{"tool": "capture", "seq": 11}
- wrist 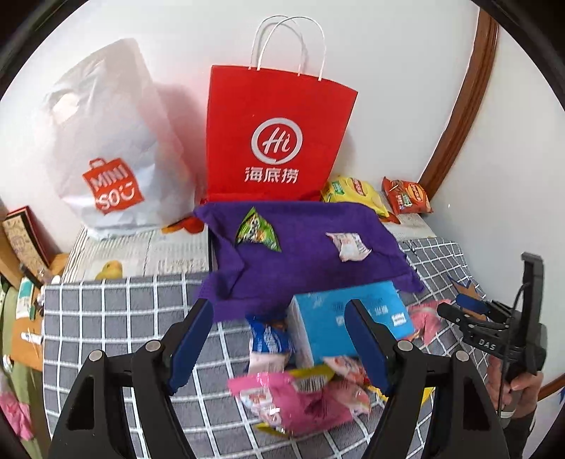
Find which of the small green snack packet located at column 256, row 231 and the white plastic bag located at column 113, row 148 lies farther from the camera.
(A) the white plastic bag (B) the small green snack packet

B

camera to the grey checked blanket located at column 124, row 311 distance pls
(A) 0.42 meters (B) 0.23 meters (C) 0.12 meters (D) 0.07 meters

B

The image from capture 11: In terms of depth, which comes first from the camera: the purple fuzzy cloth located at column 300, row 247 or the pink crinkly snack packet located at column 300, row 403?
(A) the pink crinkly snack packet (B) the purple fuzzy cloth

A

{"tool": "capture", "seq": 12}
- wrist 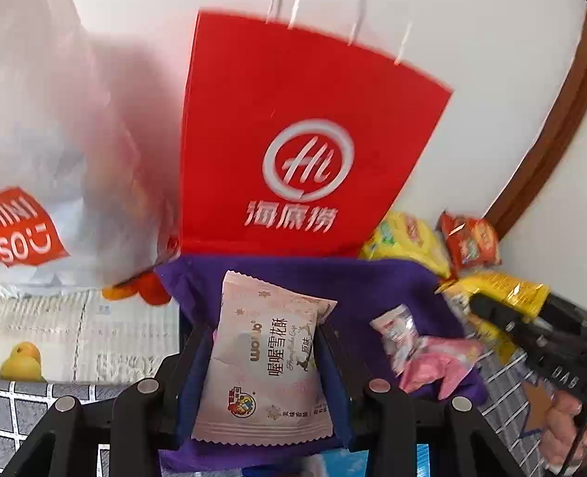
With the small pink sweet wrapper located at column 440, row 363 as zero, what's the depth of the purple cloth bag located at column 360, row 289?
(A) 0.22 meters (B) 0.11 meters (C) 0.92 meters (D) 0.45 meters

B

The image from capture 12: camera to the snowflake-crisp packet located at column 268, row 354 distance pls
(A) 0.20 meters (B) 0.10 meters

B

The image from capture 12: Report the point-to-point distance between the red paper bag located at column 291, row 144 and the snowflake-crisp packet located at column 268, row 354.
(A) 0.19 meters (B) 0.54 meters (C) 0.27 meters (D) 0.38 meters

A

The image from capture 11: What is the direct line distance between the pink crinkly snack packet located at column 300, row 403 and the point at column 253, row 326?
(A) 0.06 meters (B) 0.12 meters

B

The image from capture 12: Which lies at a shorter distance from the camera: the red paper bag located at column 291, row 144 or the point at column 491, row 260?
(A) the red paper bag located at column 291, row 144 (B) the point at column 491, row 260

A

